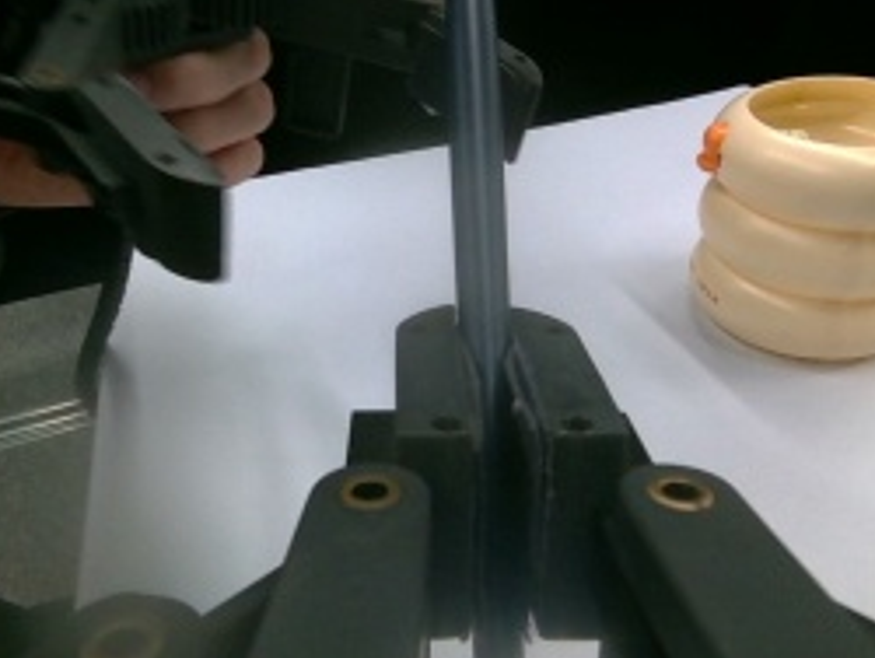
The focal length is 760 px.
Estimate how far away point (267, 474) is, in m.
0.307
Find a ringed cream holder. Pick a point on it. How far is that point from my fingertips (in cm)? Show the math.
Where the fingertips would meet: pixel (471, 382), depth ≈ 11.2 cm
Ringed cream holder: pixel (841, 159), depth ≈ 27.8 cm
Forward = object depth - fingertip depth = 27.8 - 11.2 = 16.6 cm
Right of the fingertips ≈ 15.0 cm
Down from the fingertips ≈ -7.0 cm
Straight-line distance = sqrt(forward^2 + right^2 + down^2) = sqrt(16.6^2 + 15.0^2 + (-7.0)^2) = 23.4 cm
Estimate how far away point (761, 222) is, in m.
0.311
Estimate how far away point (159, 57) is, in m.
0.197
